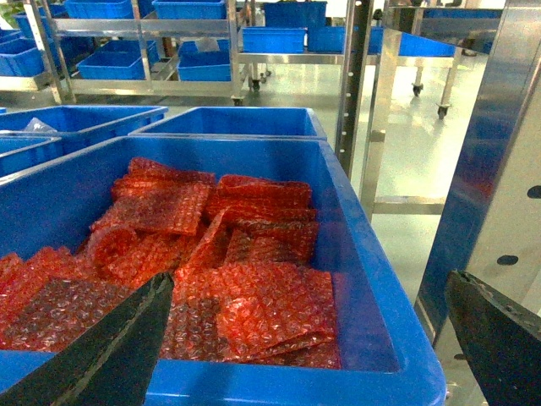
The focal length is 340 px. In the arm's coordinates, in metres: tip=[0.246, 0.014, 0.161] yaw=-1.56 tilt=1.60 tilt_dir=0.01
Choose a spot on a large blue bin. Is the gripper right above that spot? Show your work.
Large blue bin: pixel (404, 368)
Spot straight below the gripper: (298, 383)
Offset right in the picture ≈ 0.041 m
Offset up in the picture ≈ 0.007 m
Picture right, in the arm's axes = (cos(yaw), sin(yaw)) = (cos(-1.56), sin(-1.56)) = (0.011, -1.000)
Picture up, in the arm's axes = (-sin(yaw), cos(yaw)) = (1.000, 0.011)
Move = offset right * picture right + offset up * picture up = 0.041 * (0.011, -1.000) + 0.007 * (1.000, 0.011) = (0.007, -0.041) m
Target = tip + move = (0.246, 0.014) + (0.007, -0.041) = (0.253, -0.027) m
Distance to move = sqrt(0.007^2 + (-0.041)^2) = 0.042 m
Lined up (within 0.02 m)? 0.042 >= 0.02, so no
